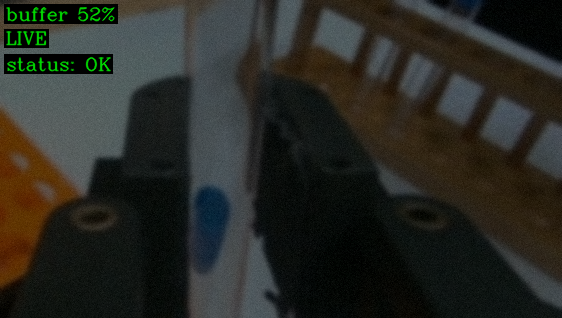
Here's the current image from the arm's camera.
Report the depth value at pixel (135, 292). roughly 60 mm
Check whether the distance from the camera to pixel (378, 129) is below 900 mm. yes
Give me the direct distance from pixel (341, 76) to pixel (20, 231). roughly 278 mm
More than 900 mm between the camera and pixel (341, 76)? no
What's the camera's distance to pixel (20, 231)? roughly 212 mm
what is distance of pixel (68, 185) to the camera roughly 237 mm
